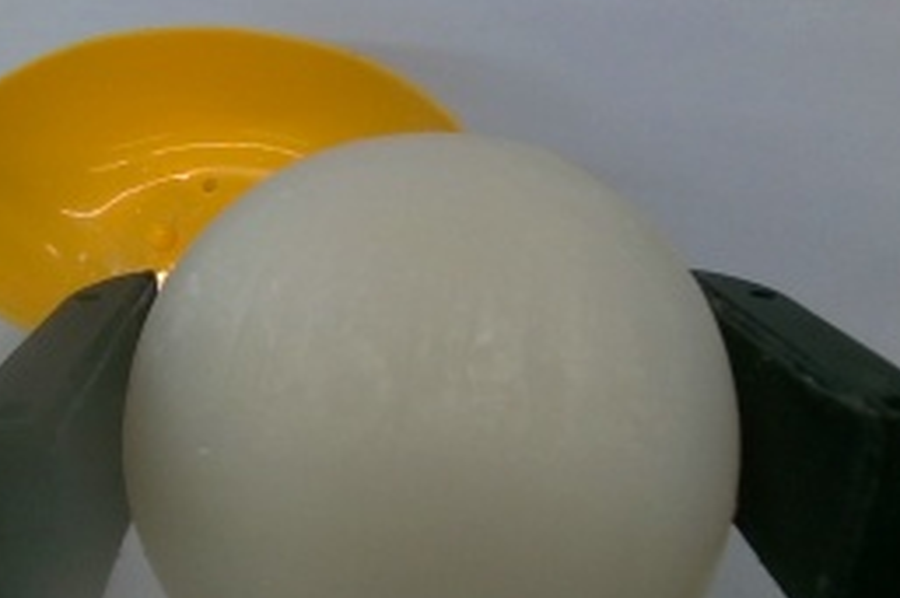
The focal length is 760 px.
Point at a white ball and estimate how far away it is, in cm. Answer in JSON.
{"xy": [428, 431], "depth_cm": 6.4}
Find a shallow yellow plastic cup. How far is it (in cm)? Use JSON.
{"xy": [96, 159], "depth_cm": 18.7}
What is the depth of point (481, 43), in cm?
21.8
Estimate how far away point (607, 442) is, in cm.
6.6
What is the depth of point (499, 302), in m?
0.068
